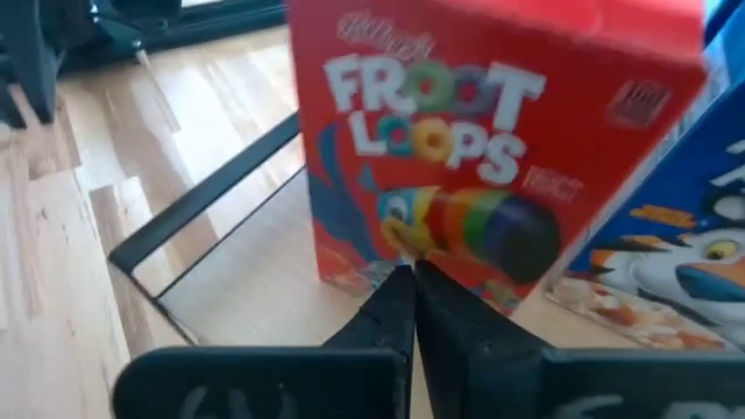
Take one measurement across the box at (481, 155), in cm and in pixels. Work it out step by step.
True size ≈ 6.6 cm
Endpoints: (306, 155), (643, 155)
Apparent size = 643 - 306 = 337 px
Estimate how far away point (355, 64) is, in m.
0.07
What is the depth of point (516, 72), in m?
0.06
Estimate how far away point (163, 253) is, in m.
0.33
